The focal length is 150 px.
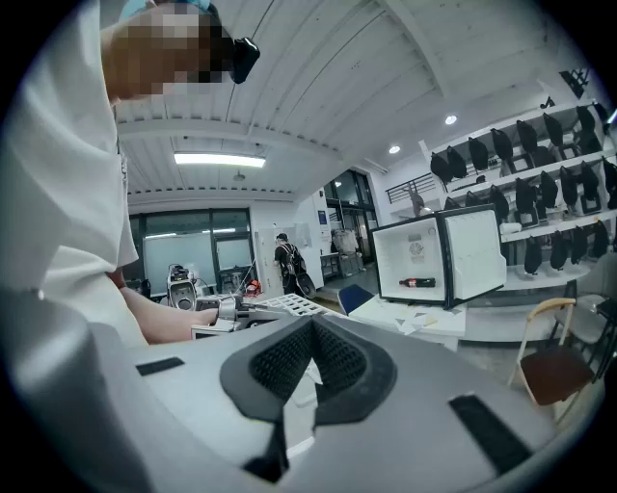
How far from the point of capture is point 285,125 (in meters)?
1.604

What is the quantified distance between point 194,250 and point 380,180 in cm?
703.2

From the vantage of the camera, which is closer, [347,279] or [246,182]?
[246,182]

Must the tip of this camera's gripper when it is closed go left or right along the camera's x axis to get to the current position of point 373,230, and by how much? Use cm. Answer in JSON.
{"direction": "right", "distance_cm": 39.9}

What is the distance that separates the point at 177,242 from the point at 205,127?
8.115 feet

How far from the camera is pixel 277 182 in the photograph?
10.179ft

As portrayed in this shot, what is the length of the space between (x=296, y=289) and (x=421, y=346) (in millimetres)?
2403

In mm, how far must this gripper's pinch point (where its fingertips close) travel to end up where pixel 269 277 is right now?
2913

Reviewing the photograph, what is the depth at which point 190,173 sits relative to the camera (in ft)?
6.646

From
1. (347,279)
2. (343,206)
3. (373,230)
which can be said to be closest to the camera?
(373,230)

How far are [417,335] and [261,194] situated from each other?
373.7 cm

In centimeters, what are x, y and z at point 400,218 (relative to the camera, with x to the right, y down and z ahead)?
(343.9, -106.6, 499.4)

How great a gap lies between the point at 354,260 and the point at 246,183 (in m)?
3.685

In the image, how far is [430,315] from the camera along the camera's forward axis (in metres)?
0.539

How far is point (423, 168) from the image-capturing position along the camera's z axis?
13.396ft

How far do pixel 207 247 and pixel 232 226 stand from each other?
2.507 feet

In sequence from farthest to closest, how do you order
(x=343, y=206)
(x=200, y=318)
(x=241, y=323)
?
(x=343, y=206) > (x=241, y=323) > (x=200, y=318)

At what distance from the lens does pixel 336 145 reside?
85.28 inches

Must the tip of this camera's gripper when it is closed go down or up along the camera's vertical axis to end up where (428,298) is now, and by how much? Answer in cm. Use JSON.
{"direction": "down", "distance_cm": 22.0}

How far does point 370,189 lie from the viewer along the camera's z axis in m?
5.914

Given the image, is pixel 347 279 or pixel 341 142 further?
pixel 347 279

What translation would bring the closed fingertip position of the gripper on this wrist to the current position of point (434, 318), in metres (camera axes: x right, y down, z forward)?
(0.572, 0.278, 0.398)

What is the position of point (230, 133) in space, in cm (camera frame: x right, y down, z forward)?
(-96.1, -136.5, 137.0)

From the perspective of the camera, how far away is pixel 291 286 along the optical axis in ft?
7.643

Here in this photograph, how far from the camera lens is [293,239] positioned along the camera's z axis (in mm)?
3315

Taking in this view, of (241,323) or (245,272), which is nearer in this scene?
(241,323)

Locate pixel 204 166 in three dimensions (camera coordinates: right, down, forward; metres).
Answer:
(-1.795, -1.362, 1.974)
